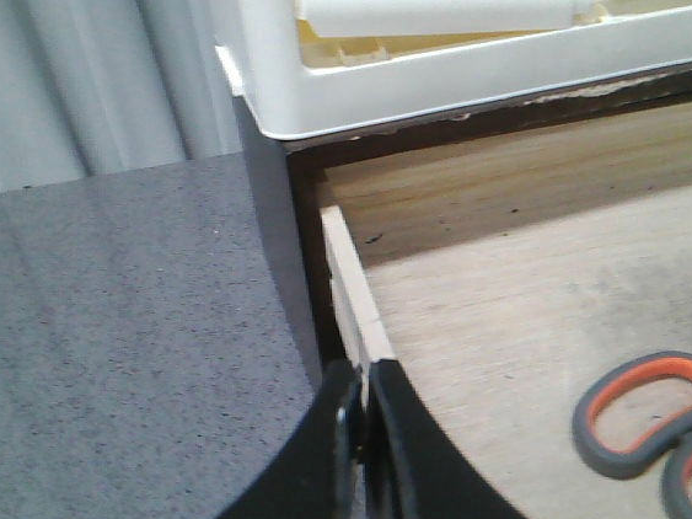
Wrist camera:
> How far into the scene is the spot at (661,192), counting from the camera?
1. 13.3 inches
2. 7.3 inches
1
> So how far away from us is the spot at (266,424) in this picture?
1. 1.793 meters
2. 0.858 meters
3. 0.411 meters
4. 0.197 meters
3
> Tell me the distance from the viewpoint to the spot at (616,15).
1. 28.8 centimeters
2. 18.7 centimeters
1
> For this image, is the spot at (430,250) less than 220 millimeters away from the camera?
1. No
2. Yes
1
